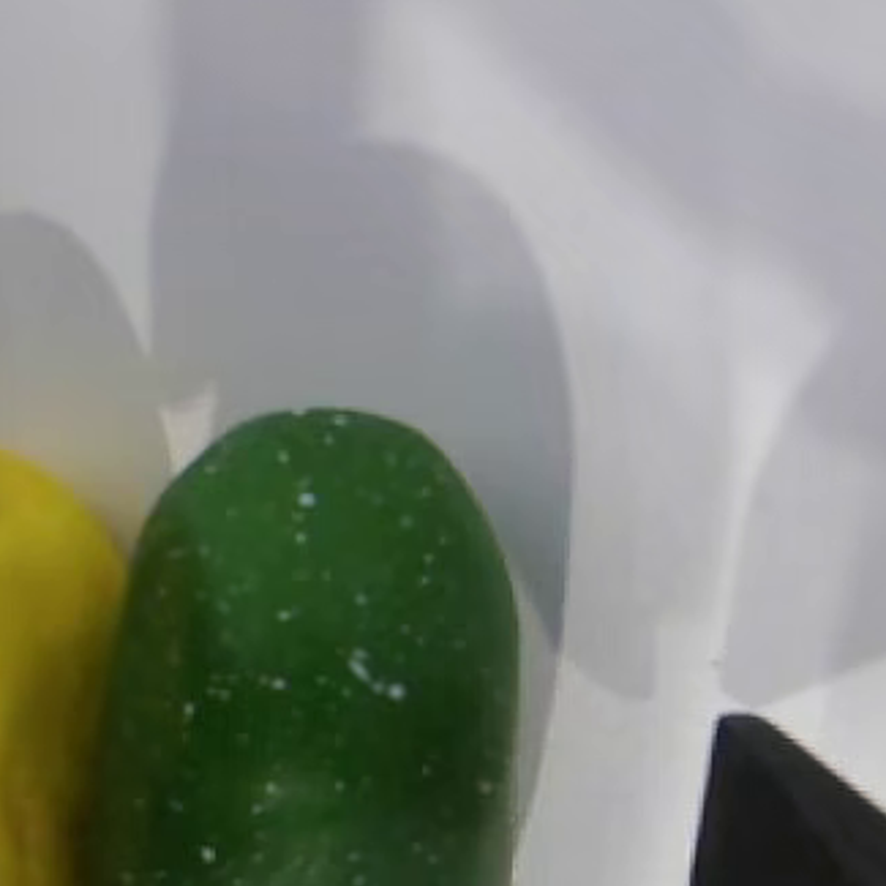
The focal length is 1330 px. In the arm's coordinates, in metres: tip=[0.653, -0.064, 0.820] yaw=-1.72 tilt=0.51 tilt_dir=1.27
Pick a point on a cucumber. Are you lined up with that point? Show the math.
Cucumber: pixel (301, 827)
Spot straight below the gripper: (328, 811)
Offset right in the image ≈ -0.002 m
Offset up in the image ≈ -0.001 m
Image right, in the arm's axes = (cos(yaw), sin(yaw)) = (cos(-1.72), sin(-1.72)) = (-0.149, -0.989)
Image up, in the arm's axes = (-sin(yaw), cos(yaw)) = (0.989, -0.149)
Move = offset right × image right + offset up × image up = -0.002 × (-0.149, -0.989) + (-0.001) × (0.989, -0.149) = (-0.001, 0.002) m
Goal = tip + move = (0.653, -0.064) + (-0.001, 0.002) = (0.652, -0.062) m
Distance to move = √((-0.001)² + 0.002²) = 0.002 m
Lined up (within 0.02 m)? 0.002 < 0.02, so yes
